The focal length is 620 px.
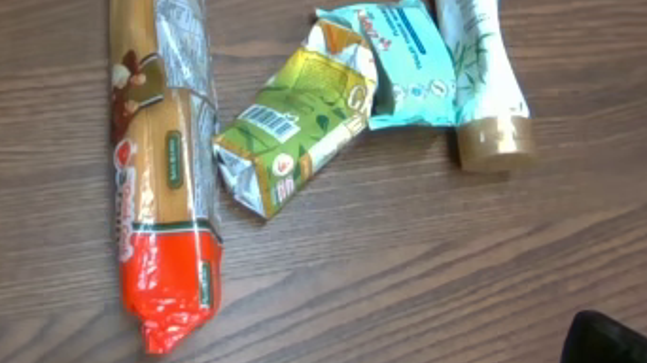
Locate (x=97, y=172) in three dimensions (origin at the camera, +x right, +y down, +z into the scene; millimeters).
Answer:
(-148, -5, 386)

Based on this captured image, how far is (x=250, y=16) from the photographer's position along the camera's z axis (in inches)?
17.33

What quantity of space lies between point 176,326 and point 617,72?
38.7 cm

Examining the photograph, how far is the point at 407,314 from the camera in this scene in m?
0.42

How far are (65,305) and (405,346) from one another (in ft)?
0.71

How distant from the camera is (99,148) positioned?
39.0 centimetres

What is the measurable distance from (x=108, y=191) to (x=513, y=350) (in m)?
0.28

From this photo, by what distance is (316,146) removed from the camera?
0.38 meters

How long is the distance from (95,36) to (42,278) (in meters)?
0.17

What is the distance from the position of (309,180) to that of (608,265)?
0.21m

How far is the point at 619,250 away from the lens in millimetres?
468

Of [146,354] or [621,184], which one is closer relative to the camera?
[146,354]

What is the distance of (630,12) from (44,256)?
1.580ft

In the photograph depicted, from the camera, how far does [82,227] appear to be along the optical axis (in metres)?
0.38

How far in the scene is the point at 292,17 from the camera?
0.45 meters

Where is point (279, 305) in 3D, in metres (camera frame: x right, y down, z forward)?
(-0.030, 0.078, 0.398)

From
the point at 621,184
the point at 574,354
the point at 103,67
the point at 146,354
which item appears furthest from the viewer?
the point at 621,184

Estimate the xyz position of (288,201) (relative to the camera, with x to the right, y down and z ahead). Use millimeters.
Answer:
(-23, 12, 392)

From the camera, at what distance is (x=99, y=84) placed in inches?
15.75

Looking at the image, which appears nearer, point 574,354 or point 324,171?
point 574,354

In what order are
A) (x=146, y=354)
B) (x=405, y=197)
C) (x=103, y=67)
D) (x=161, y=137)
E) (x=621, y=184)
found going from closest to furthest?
1. (x=161, y=137)
2. (x=146, y=354)
3. (x=103, y=67)
4. (x=405, y=197)
5. (x=621, y=184)

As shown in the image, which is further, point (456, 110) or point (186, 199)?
point (456, 110)

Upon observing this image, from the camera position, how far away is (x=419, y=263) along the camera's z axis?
429 millimetres
